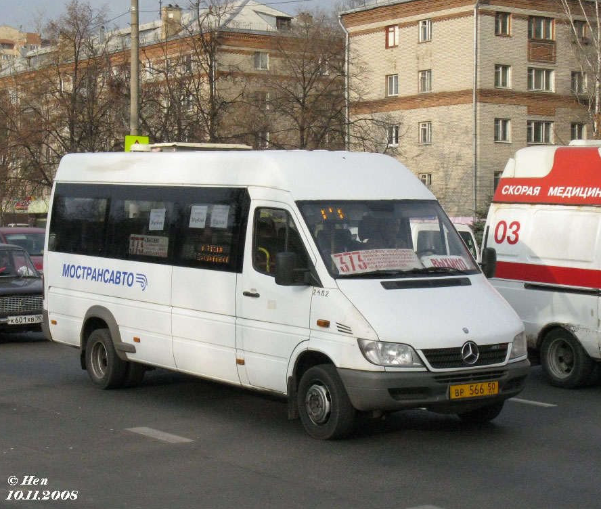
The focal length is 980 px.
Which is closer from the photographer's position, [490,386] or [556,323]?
[490,386]

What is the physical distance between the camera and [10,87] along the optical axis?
41339 mm

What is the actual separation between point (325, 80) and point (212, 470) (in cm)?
3457

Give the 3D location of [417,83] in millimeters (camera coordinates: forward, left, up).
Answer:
(50777, -6077, 8895)

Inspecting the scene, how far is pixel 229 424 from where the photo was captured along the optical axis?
8.99m

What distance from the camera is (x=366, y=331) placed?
25.3ft

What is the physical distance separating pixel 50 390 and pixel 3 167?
95.4ft

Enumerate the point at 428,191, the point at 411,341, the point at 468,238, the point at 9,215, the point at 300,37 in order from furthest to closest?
the point at 9,215 → the point at 300,37 → the point at 468,238 → the point at 428,191 → the point at 411,341

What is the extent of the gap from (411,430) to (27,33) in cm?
3742

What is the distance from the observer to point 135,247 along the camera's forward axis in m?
10.6

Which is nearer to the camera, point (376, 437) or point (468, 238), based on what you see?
point (376, 437)

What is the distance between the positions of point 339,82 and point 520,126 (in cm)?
1312

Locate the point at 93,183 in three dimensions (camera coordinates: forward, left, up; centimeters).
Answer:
(1145, 243, 84)

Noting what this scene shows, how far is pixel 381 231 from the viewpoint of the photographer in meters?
8.60

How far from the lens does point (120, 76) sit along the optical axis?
112 feet

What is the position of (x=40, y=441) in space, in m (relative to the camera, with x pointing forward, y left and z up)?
(8.21, 2.19, -1.58)

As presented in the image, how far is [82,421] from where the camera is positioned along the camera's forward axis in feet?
30.0

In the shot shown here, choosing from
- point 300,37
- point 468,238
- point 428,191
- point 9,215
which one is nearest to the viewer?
point 428,191

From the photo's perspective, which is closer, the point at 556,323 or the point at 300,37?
the point at 556,323

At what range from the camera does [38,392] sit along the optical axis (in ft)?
35.3

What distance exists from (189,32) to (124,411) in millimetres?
22330

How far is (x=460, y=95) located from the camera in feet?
160

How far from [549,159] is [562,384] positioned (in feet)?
8.89
